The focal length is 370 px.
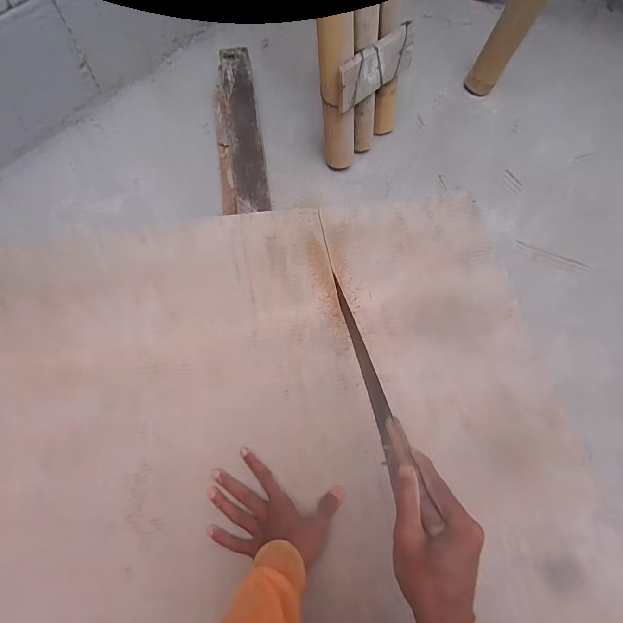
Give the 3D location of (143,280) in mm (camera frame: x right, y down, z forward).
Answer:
(-275, -51, 598)

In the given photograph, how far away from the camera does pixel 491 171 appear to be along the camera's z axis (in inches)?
32.37

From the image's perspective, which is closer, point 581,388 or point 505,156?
point 581,388

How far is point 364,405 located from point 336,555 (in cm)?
19.3

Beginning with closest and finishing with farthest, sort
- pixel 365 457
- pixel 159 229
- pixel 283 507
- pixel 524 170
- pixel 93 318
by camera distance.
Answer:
pixel 283 507
pixel 365 457
pixel 93 318
pixel 159 229
pixel 524 170

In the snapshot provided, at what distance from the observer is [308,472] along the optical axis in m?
0.51

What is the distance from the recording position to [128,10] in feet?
2.57

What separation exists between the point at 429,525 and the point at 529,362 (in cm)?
36.8

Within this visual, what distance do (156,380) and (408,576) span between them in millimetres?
415

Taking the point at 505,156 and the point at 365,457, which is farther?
the point at 505,156

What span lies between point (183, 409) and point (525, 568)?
1.644 feet

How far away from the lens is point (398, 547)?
0.33 m

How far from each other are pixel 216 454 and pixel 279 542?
16.1 centimetres

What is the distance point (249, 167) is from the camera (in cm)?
71.9

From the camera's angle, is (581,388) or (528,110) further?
(528,110)

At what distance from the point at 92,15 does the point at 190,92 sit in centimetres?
21.7

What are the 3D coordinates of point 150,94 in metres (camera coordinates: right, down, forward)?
(-0.378, -0.508, 0.859)

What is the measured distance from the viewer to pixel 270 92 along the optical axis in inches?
35.30

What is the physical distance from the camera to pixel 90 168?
0.78 meters

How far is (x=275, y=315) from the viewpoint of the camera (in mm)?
594

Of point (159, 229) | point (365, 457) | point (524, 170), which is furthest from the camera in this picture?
point (524, 170)

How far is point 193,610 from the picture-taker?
17.34 inches

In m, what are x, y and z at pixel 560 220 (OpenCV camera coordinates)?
(0.529, -0.193, 0.778)
